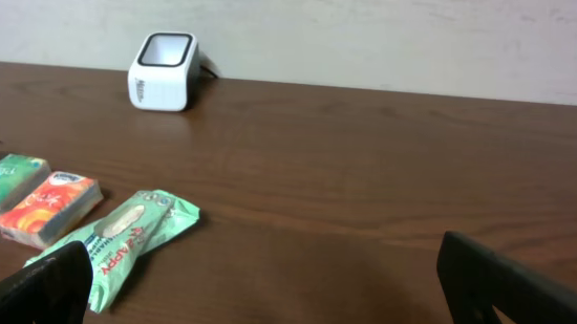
How wide must the gripper open to fit around the scanner? A rough figure will do.
=> around 10 cm
Depth-wise, which is further back, the mint-green packet or the scanner?
=> the scanner
